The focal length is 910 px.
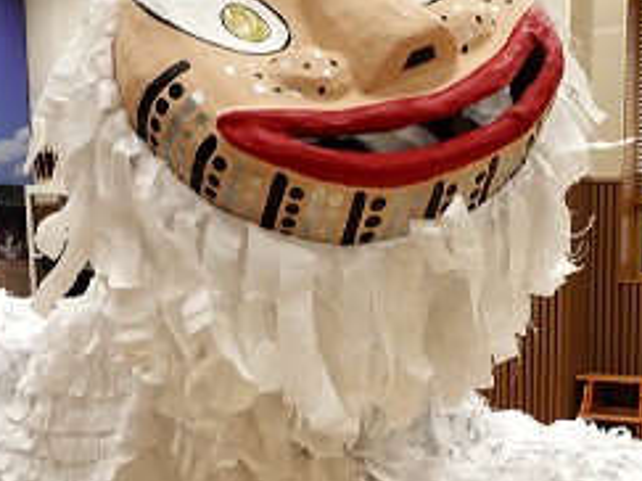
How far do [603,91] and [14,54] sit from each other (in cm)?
537

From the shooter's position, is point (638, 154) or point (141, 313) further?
point (638, 154)

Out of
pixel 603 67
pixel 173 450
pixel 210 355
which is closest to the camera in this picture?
pixel 210 355

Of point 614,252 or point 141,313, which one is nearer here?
point 141,313

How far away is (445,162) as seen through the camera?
87cm

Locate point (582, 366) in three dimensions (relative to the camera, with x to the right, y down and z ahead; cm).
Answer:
(157, 76, 529)

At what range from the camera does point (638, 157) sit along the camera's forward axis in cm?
516

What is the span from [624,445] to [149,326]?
58cm

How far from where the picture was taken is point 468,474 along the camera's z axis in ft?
3.30

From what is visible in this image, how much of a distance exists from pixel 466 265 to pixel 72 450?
2.23ft

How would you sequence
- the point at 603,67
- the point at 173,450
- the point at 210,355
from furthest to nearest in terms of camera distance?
the point at 603,67 > the point at 173,450 > the point at 210,355

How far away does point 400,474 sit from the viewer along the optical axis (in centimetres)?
101

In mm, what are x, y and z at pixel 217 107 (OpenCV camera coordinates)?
(-88, -120, 876)

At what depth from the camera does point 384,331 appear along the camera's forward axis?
883 mm

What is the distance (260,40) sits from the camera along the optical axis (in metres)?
0.94

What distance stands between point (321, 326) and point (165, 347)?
0.50ft

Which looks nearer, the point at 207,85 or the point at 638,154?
the point at 207,85

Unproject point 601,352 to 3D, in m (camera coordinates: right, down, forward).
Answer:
(1.70, 0.68, 5.31)

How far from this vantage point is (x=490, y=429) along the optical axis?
116 cm

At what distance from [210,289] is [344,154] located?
0.18 metres

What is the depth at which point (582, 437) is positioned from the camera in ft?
3.63

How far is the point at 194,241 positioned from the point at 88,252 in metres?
0.14

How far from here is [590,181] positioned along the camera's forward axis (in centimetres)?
522
